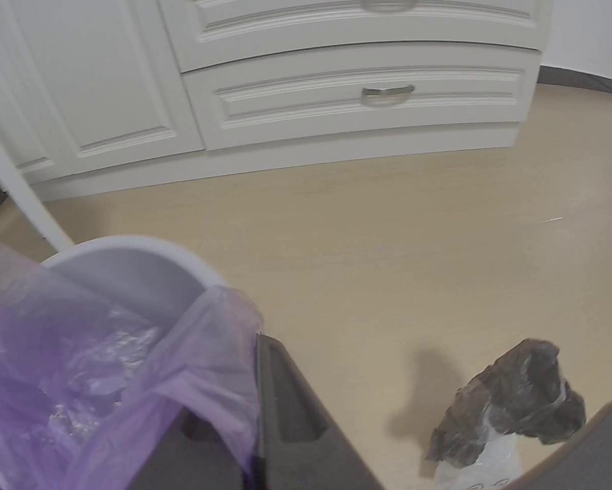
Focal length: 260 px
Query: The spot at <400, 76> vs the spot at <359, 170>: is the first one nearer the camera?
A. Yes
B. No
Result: A. Yes
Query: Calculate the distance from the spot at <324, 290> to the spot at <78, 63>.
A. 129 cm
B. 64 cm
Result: B. 64 cm
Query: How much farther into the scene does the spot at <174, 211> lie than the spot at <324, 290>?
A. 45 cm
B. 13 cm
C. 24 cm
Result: B. 13 cm
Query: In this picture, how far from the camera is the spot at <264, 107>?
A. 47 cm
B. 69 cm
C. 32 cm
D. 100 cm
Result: A. 47 cm
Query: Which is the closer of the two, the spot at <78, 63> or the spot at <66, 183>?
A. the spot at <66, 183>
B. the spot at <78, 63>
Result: B. the spot at <78, 63>
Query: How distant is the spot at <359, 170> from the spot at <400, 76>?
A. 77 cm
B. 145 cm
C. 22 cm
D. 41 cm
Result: C. 22 cm
